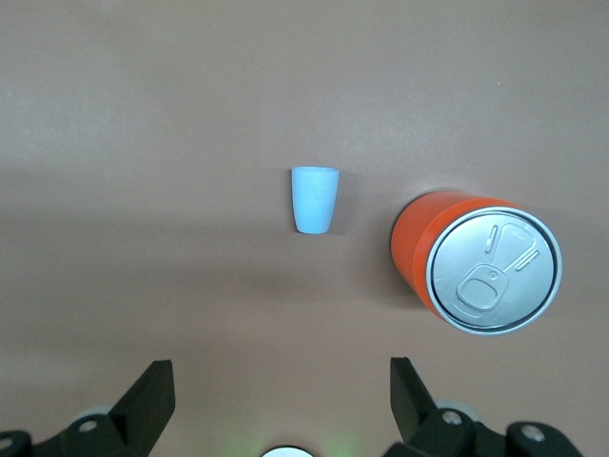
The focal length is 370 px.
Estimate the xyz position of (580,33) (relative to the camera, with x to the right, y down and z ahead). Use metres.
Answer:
(0.440, -0.315, 0.587)

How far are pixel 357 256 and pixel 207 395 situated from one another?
0.405 m

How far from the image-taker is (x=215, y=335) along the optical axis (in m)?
0.704

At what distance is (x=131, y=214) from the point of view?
2.225 ft

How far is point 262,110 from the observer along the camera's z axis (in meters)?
0.636

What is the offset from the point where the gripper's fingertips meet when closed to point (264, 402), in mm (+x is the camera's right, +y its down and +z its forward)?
(-73, 278, 556)

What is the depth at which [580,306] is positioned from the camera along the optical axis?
25.65 inches

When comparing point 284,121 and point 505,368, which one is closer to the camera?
point 284,121

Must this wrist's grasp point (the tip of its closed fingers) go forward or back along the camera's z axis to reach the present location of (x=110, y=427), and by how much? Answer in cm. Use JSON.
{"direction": "back", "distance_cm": 5.9}

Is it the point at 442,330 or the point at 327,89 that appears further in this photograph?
the point at 442,330

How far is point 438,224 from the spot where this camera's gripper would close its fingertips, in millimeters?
361

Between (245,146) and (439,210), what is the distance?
0.346 m

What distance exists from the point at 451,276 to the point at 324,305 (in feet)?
0.930

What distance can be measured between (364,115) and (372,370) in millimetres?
468

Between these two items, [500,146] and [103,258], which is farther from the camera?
[103,258]

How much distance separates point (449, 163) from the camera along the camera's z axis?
0.631 m

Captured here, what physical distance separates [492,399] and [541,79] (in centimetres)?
57.6

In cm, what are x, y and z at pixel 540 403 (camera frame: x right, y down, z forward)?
(43.8, 32.5, 68.5)

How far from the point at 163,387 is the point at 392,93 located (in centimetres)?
59.5

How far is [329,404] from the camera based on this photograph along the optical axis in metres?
0.712

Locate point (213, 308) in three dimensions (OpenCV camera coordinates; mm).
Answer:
(-177, 149, 696)

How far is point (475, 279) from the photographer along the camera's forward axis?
45.2 cm

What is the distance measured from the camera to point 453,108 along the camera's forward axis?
61.6cm

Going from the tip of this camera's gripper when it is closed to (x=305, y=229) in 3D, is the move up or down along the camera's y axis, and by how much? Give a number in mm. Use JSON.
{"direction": "up", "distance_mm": 60}

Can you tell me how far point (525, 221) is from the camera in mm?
441
